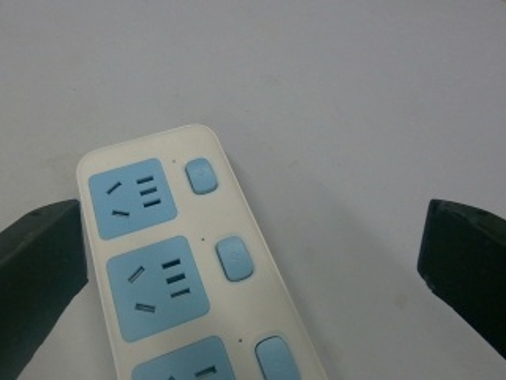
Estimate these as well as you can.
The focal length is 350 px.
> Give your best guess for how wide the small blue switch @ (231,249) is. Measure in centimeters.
About 1.2 cm
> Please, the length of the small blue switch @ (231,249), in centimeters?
About 1.7 cm
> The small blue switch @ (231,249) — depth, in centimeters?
About 14.1 cm
